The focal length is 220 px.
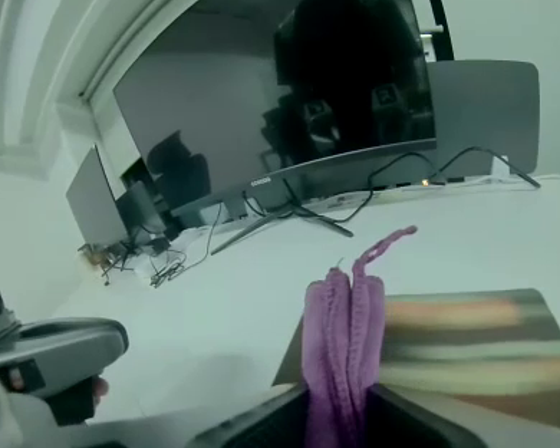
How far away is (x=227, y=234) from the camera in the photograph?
0.59 metres

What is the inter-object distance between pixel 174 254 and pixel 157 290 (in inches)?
4.97

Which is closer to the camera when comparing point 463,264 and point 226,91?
point 463,264

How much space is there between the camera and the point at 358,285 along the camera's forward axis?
0.301 feet

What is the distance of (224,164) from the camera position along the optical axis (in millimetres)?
446

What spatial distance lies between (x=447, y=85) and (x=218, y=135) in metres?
0.43

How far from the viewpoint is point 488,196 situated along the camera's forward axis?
28.2 cm

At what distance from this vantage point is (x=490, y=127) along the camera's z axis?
0.953ft

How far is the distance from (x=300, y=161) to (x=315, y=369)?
0.34 m

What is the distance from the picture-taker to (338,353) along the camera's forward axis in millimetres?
78

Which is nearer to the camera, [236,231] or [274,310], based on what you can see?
[274,310]

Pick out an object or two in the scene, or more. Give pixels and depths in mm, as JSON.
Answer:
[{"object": "cloth", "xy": [341, 402], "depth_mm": 66}]

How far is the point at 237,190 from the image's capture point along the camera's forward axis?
464 mm

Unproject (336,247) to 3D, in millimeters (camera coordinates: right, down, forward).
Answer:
(83, 34, 313)

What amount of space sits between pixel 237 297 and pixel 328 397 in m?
0.24

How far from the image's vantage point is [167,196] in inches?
22.18

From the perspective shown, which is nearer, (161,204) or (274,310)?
(274,310)

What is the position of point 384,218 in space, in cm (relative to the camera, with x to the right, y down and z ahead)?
(17.3, -1.4, 34.2)
